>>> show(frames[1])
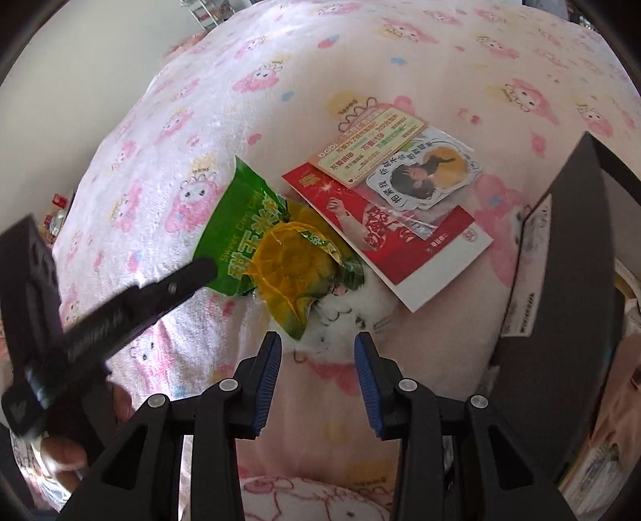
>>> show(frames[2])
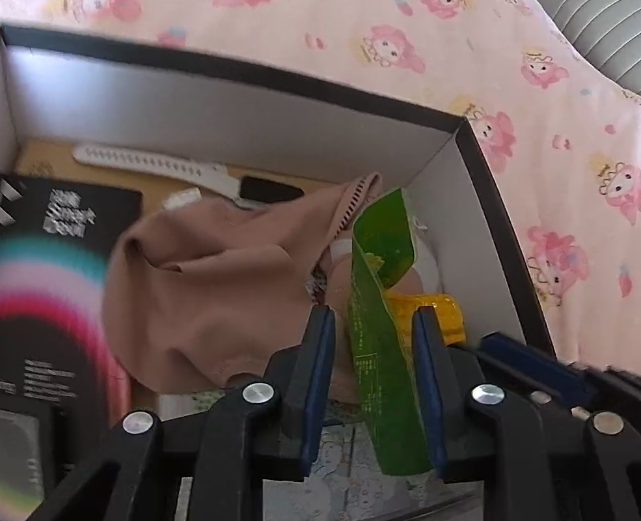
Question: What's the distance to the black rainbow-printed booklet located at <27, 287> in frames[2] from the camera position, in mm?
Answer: 154 millimeters

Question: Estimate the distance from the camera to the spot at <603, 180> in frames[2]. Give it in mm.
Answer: 352 millimeters

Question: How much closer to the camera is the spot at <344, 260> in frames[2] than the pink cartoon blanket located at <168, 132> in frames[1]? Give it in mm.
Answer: 93 millimeters

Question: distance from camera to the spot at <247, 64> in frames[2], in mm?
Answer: 188 millimeters

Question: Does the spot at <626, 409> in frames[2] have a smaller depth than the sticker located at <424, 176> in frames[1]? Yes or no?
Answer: yes

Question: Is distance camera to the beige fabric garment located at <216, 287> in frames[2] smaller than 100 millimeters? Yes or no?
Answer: no

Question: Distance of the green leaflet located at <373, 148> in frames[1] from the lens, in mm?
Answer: 187 millimeters

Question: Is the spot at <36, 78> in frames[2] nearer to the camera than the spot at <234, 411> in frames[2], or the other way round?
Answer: the spot at <234, 411> in frames[2]

